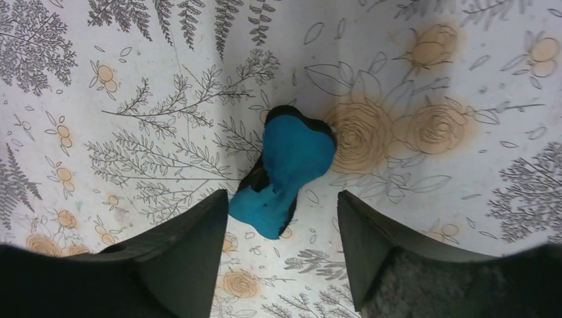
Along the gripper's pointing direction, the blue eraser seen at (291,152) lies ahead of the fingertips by 1.3 centimetres.
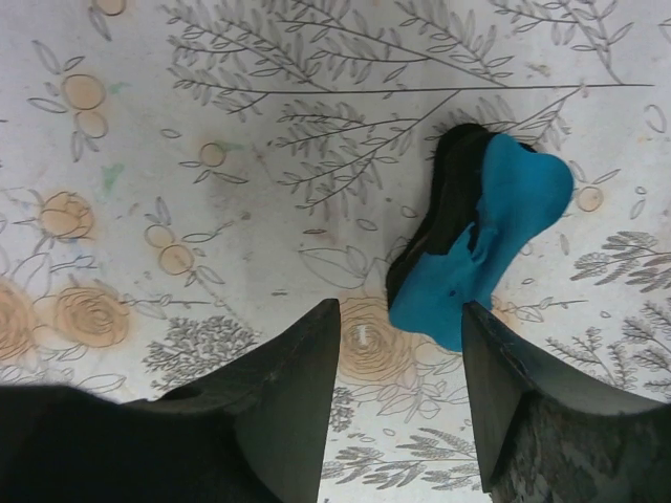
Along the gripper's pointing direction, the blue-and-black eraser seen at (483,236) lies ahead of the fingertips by 2.7 centimetres.
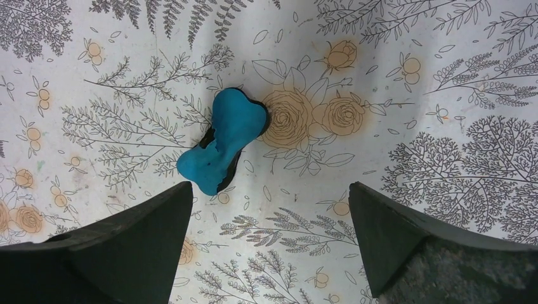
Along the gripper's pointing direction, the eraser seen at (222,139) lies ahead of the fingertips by 4.0 centimetres.
